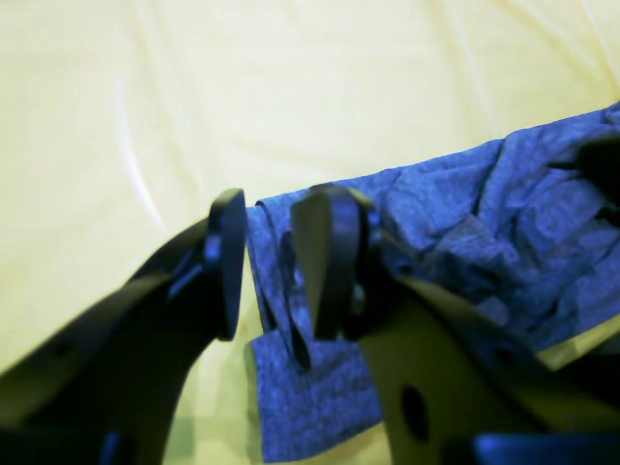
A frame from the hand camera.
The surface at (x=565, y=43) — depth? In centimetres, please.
~39.7 centimetres
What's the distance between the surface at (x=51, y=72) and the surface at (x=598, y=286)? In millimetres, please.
~472 millimetres
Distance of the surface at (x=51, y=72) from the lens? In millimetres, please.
~189 millimetres
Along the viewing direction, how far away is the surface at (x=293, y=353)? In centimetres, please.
~20.5 centimetres
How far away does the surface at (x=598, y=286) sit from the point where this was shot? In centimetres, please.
~34.8 centimetres
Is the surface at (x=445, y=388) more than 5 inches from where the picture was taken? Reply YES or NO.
NO
